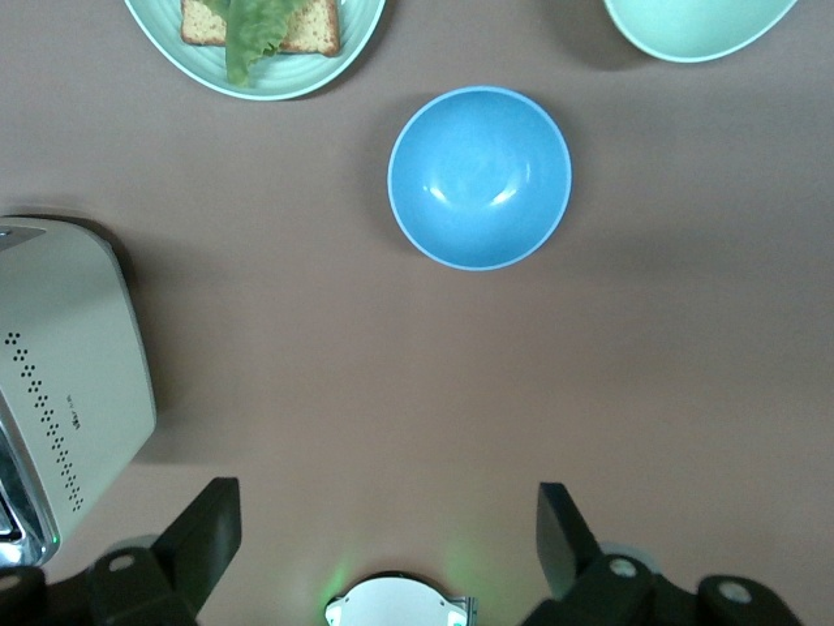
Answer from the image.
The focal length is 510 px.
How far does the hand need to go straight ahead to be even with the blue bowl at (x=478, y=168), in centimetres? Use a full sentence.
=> The remaining forward travel before the fingers are even with the blue bowl at (x=478, y=168) is 26 cm.
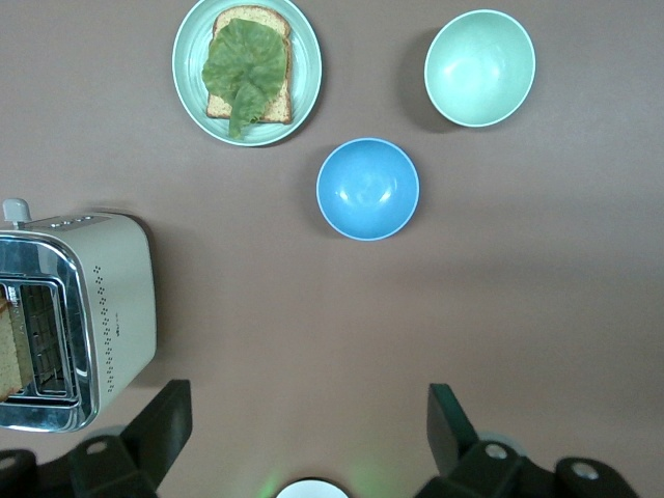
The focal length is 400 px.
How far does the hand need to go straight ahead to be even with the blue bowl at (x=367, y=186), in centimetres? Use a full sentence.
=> The remaining forward travel before the fingers are even with the blue bowl at (x=367, y=186) is 42 cm.
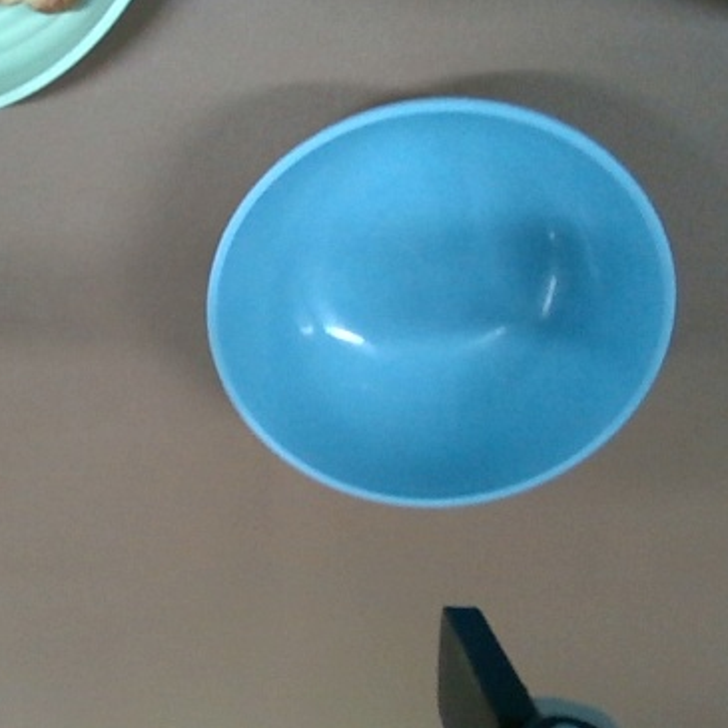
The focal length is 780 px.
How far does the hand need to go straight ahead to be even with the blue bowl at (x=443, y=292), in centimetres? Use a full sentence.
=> The remaining forward travel before the fingers are even with the blue bowl at (x=443, y=292) is 12 cm.
